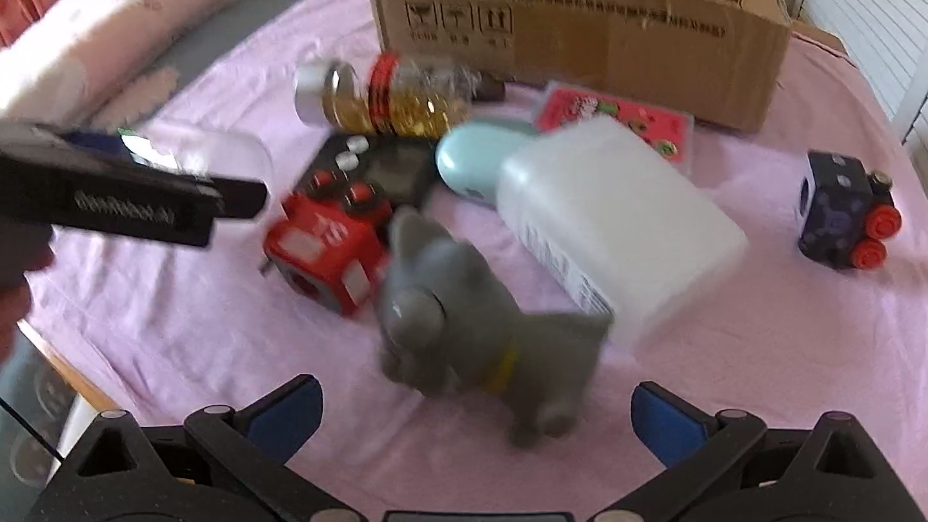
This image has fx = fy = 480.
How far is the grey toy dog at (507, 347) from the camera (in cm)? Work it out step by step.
Actual size ≈ 6.7 cm
Edges: (382, 284), (586, 388)
Size in pixels = √((586 - 382)² + (388 - 284)²) = 229 px
Distance from the camera = focal length · actual size / size in pixels = 480 · 6.7 / 229 = 14.0 cm
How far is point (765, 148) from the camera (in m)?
0.24
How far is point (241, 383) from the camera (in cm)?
17.0
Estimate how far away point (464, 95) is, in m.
0.24
